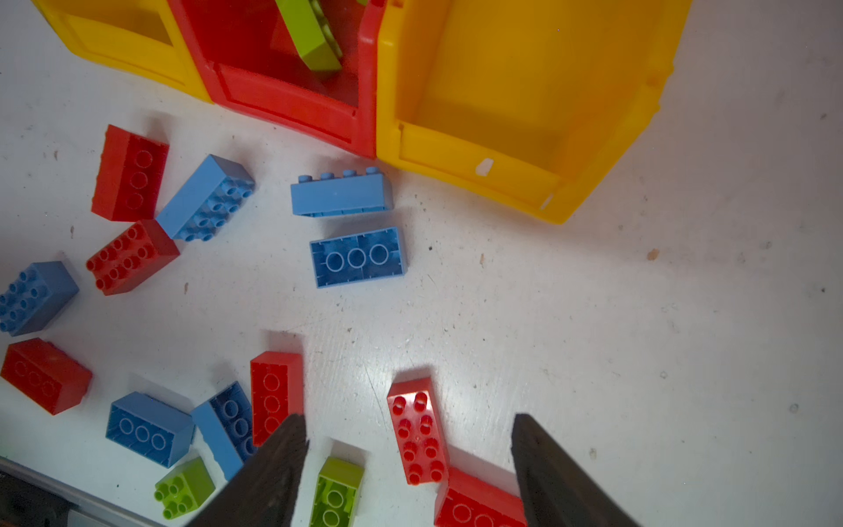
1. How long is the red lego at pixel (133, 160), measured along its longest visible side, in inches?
about 2.5 inches
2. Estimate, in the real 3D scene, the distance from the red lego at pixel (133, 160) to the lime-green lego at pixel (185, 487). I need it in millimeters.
about 252 millimeters
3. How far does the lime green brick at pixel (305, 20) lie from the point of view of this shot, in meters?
about 0.181 meters
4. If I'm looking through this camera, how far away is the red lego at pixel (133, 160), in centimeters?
about 22.4 centimeters
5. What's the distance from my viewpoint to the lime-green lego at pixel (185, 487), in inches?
about 9.7 inches
